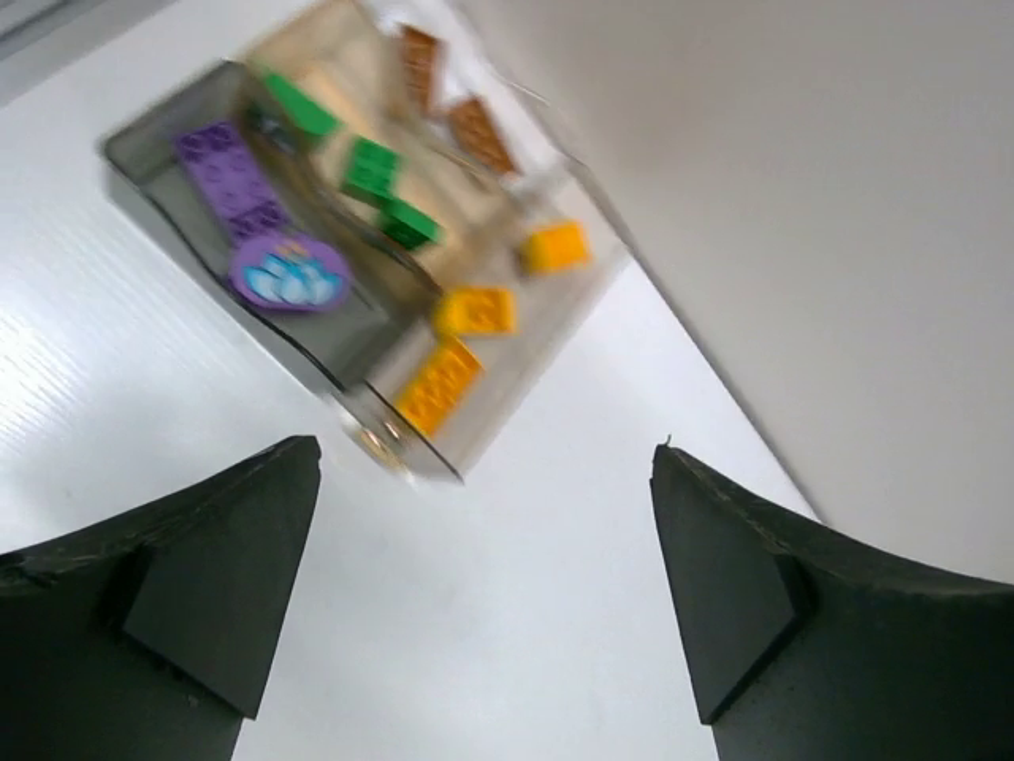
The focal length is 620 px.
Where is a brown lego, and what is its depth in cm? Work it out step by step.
Pixel: (469, 119)
Opposite edges: (460, 102), (496, 173)
Apparent size = sqrt((496 - 460)^2 + (173 - 102)^2) = 80 px
Real size ≈ 5.4 cm
Distance from the camera = focal length * real size / apparent size = 620 * 5.4 / 80 = 41.9 cm
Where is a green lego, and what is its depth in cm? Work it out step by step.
Pixel: (403, 222)
Opposite edges: (383, 208), (429, 241)
Apparent size = sqrt((429 - 383)^2 + (241 - 208)^2) = 57 px
Real size ≈ 3.3 cm
Distance from the camera = focal length * real size / apparent size = 620 * 3.3 / 57 = 35.9 cm
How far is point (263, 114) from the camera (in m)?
0.326
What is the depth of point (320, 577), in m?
0.375
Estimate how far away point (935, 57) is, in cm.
30.9
